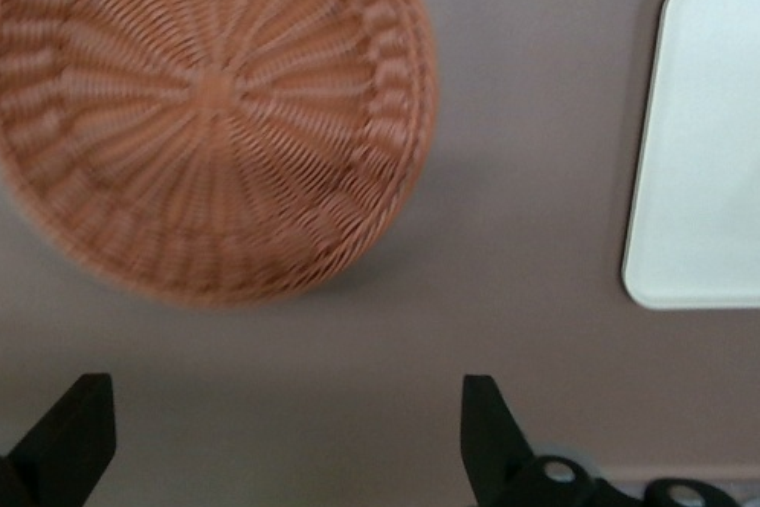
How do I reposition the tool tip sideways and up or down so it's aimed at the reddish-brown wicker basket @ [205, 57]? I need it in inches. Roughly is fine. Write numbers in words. Left by three inches, up by four inches
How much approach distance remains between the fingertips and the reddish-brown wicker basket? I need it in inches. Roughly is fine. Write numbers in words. Eleven inches
